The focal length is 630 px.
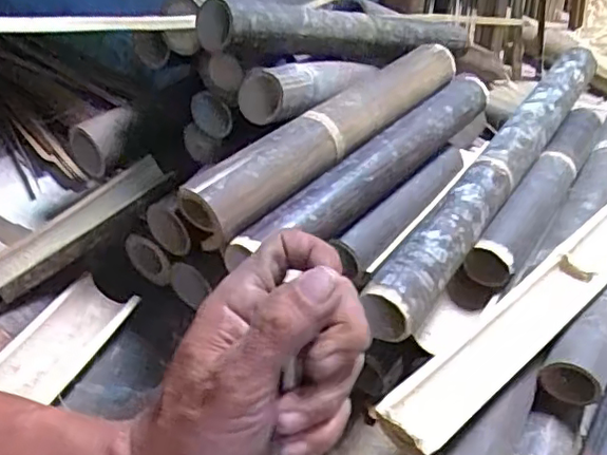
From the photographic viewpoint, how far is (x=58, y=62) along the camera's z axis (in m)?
0.942

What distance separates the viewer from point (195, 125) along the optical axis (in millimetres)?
869

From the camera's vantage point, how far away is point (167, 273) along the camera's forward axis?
2.714 ft

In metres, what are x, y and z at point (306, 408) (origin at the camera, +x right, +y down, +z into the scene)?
(0.001, 0.082, 0.287)

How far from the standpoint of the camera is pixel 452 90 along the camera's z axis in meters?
0.855

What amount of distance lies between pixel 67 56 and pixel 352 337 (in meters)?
0.806

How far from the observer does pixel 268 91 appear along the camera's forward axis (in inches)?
27.68

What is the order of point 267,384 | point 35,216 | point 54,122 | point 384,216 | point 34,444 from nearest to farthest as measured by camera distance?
point 267,384, point 34,444, point 384,216, point 35,216, point 54,122

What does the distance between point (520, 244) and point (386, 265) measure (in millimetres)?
221

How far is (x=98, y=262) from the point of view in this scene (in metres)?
0.837

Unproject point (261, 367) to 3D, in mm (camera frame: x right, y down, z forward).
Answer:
(-17, 58, 260)

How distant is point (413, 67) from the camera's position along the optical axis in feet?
2.855

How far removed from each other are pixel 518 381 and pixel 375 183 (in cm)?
25.8

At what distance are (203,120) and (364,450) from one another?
0.464 metres

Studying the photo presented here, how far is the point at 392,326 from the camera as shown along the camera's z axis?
628mm

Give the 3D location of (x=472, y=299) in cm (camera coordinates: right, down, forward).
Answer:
(20.4, 8.7, 76.6)

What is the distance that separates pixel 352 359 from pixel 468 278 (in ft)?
1.666

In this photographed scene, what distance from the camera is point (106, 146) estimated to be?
79.6 centimetres

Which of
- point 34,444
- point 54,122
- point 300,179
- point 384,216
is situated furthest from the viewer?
point 54,122

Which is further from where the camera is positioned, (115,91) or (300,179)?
(115,91)

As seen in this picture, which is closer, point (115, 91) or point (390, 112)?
point (390, 112)

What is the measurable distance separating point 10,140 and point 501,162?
70.8cm
